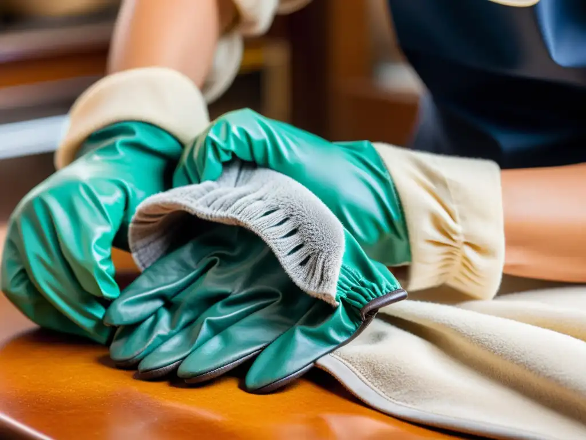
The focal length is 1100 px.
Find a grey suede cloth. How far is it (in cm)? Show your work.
Location: (253, 212)
Endpoints: (139, 205), (343, 239)
Span in pixels = sqrt((343 - 139)^2 + (239 - 205)^2) = 207 px
Physical span: about 12.1 cm
Distance from the camera = focal length * physical span / span in pixels = 1100 * 12.1 / 207 = 64.3 cm
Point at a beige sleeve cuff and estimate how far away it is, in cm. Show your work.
Location: (450, 220)
Endpoints: (421, 152), (483, 298)
Span in pixels = sqrt((483 - 421)^2 + (298 - 152)^2) = 159 px
Physical span: about 9.7 cm
Distance from the camera = focal length * physical span / span in pixels = 1100 * 9.7 / 159 = 67.1 cm
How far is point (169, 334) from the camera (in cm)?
64.6
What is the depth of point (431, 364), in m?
0.618
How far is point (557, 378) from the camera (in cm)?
58.3
